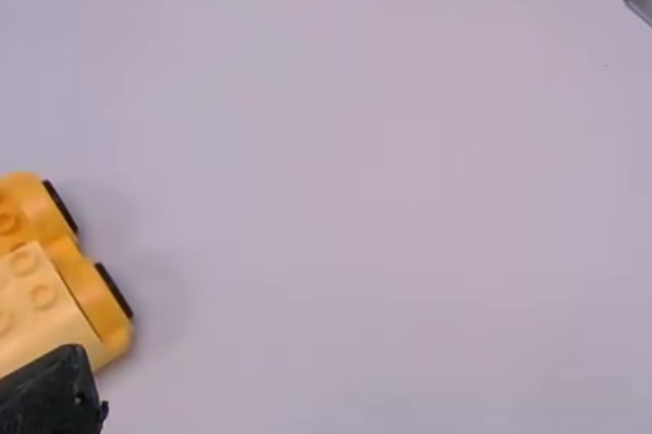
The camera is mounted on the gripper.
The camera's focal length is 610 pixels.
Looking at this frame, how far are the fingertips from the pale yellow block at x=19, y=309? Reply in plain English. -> The pale yellow block at x=19, y=309 is located 174 mm from the end effector's fingertips.
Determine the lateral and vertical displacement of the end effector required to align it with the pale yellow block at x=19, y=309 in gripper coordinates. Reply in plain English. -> To center the pale yellow block at x=19, y=309 on the tool axis, the gripper moves 130 mm to the left and 68 mm down.
